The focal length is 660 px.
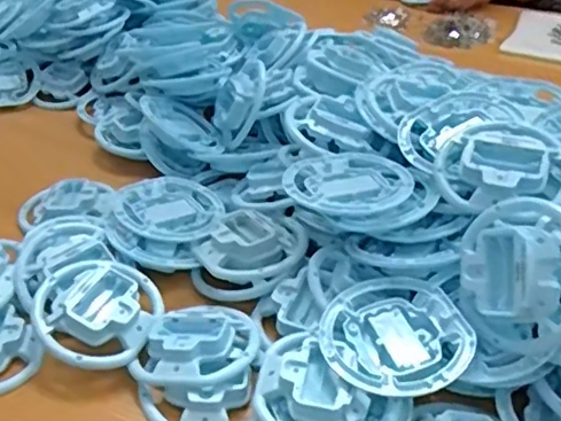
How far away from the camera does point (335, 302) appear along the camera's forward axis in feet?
1.684

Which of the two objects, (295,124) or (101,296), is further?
(295,124)

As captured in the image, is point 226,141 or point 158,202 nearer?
point 158,202

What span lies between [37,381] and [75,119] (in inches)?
16.28

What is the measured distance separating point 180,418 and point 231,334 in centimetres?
7.5

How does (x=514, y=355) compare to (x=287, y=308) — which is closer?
(x=514, y=355)

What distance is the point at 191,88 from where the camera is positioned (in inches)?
29.82

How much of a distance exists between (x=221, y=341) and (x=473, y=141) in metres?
0.259

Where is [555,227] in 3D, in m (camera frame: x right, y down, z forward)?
(0.179, 0.011, 0.458)

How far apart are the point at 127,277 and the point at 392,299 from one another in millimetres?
211

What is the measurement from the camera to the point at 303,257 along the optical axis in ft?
1.870

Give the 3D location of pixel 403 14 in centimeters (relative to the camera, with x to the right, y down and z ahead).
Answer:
(20.4, -32.9, 113.6)

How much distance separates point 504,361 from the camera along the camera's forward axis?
47.0cm

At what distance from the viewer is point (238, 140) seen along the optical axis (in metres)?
0.706

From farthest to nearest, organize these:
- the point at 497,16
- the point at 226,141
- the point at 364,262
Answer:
the point at 497,16 → the point at 226,141 → the point at 364,262

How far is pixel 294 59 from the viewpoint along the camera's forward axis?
2.505 feet

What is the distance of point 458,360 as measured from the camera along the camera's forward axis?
0.458 meters

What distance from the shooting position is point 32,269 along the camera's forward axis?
549mm

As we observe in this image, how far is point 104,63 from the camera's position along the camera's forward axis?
0.853 meters

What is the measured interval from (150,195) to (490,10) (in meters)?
0.750

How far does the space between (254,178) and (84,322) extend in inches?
9.24

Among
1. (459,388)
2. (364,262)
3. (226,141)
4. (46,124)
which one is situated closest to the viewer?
(459,388)

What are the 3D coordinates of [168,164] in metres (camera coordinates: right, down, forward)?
(-0.124, -0.051, 0.722)
